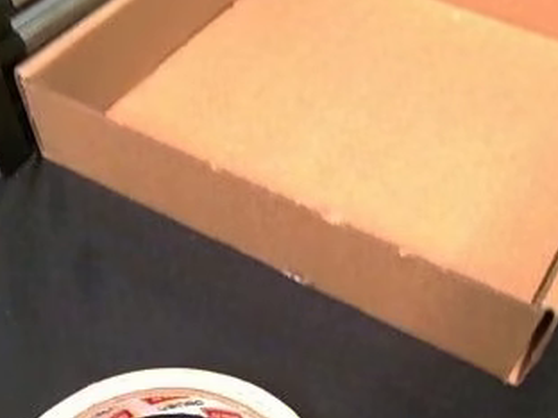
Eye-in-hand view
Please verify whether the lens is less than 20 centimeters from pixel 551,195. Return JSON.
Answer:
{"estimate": false}
